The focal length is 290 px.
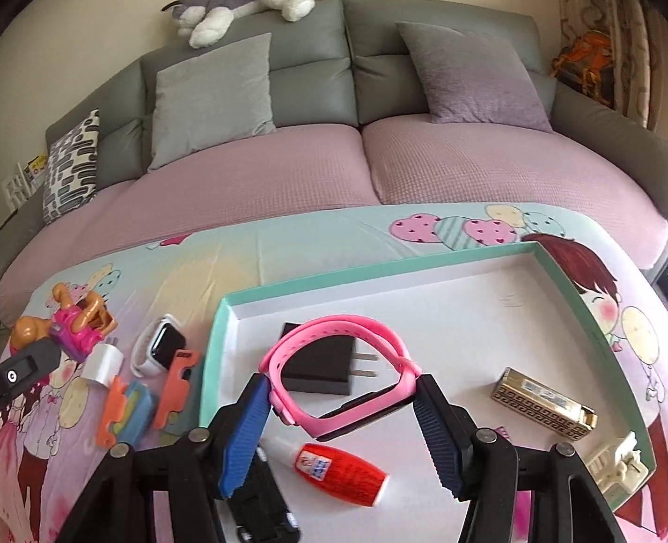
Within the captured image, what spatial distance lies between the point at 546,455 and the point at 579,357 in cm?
17.1

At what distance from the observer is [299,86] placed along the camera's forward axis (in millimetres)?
759

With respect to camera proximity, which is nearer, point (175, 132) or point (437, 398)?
point (437, 398)

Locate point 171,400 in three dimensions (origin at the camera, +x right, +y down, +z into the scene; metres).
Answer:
(-0.125, 0.095, 0.178)

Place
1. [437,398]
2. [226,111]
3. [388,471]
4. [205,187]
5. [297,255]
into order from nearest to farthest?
1. [437,398]
2. [388,471]
3. [297,255]
4. [205,187]
5. [226,111]

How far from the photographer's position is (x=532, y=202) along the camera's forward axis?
1.115ft

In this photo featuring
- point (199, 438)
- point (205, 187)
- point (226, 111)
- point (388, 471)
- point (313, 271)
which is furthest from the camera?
point (226, 111)

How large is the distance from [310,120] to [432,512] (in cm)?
92.1

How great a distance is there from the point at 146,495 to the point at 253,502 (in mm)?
88

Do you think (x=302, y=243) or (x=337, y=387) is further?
(x=302, y=243)

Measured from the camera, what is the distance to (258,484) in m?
0.123

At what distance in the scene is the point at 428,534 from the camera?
106 mm

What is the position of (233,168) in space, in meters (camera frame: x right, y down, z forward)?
(-0.209, -0.221, 0.554)

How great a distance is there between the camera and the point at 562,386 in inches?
5.94

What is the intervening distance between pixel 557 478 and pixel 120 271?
48.8 centimetres

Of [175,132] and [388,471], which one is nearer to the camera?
[388,471]

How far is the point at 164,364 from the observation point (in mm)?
210

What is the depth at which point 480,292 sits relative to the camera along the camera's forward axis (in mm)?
227

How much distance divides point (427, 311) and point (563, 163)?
21.78 inches

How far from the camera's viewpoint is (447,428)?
0.075 meters

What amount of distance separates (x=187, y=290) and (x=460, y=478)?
0.995ft

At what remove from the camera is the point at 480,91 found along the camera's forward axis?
599 millimetres

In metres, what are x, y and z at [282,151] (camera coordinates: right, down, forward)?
(-0.111, -0.265, 0.588)
